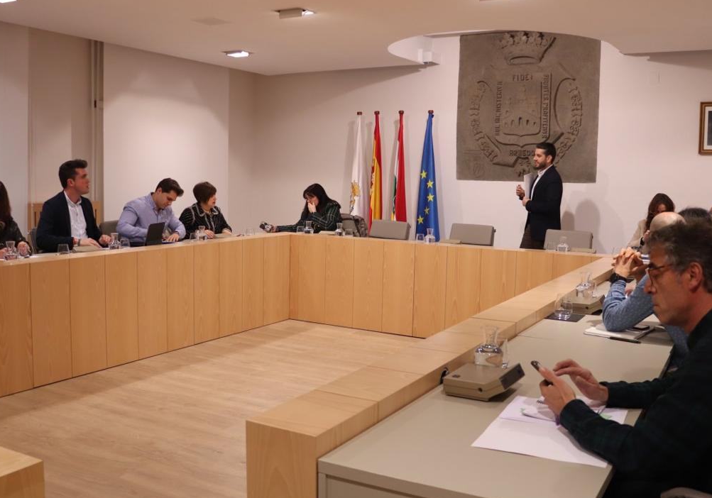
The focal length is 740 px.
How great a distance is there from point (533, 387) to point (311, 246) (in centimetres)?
475

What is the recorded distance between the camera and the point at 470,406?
7.59 feet

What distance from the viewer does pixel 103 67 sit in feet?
28.4

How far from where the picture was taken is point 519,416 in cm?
220

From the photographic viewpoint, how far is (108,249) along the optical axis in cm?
564

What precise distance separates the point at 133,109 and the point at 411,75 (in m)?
3.67

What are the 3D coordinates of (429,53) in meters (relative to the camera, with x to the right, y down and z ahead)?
(0.97, -2.56, 9.66)

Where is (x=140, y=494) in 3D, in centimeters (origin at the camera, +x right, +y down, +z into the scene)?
(-100, 113, 344)

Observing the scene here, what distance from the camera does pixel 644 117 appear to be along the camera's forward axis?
8620 millimetres

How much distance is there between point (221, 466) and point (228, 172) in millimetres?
7794

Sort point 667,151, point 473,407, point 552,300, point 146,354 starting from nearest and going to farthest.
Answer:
point 473,407
point 552,300
point 146,354
point 667,151

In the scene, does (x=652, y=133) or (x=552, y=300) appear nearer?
(x=552, y=300)

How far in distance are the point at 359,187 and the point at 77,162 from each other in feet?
16.5

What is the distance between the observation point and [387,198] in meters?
10.5

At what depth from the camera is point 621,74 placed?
8700 millimetres

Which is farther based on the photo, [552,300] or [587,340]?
[552,300]

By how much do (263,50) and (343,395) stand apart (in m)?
7.20

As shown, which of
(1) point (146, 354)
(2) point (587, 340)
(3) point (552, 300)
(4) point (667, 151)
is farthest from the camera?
(4) point (667, 151)

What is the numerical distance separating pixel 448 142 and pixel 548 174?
98.0 inches

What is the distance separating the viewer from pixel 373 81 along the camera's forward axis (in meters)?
10.3

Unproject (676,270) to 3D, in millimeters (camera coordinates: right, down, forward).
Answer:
(841, 57, 1936)

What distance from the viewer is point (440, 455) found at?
1897 millimetres

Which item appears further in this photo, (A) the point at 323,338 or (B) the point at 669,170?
(B) the point at 669,170
